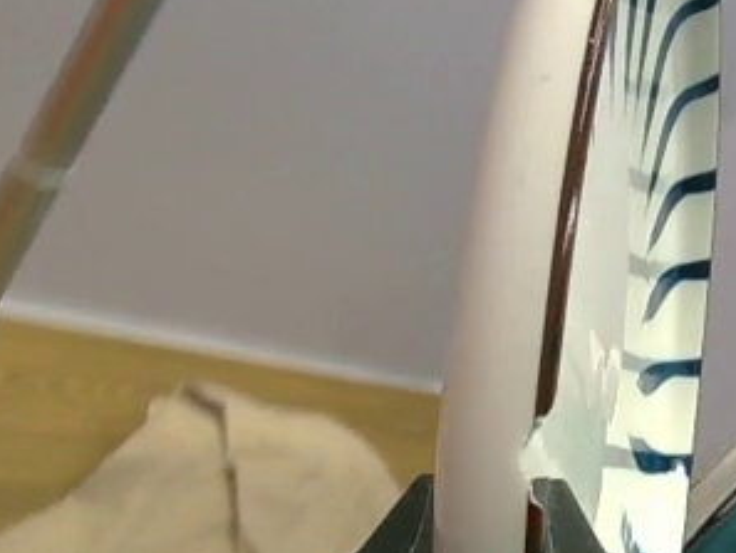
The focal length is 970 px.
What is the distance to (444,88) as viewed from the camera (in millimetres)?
746

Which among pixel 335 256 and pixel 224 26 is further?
pixel 335 256

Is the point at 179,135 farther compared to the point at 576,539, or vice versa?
the point at 179,135

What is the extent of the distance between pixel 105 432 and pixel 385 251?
10.79 inches

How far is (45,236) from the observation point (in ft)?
2.38

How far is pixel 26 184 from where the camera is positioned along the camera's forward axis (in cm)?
44.7

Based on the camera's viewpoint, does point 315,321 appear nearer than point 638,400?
No

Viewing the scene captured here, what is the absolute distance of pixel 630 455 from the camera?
22.7 centimetres

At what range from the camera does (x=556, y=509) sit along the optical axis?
115mm

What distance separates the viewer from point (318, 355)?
0.92 meters

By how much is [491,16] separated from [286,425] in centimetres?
33.7

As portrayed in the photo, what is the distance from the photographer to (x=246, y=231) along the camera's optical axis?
78.5 cm

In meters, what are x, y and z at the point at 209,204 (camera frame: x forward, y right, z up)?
(0.754, -0.113, 0.051)

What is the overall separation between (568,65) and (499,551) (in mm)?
51

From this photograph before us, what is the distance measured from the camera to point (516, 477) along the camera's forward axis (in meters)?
0.10

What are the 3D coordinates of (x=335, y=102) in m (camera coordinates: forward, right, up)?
(0.726, -0.020, 0.123)

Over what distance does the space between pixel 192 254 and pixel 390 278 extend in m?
0.18

